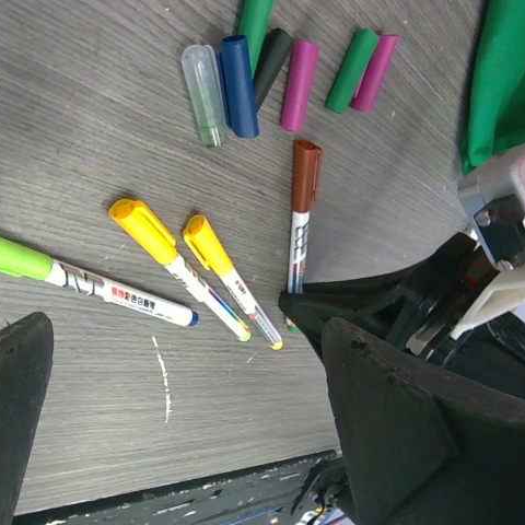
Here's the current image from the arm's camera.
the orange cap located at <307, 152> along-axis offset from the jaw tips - 0.124 m
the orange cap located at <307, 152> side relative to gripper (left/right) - Right
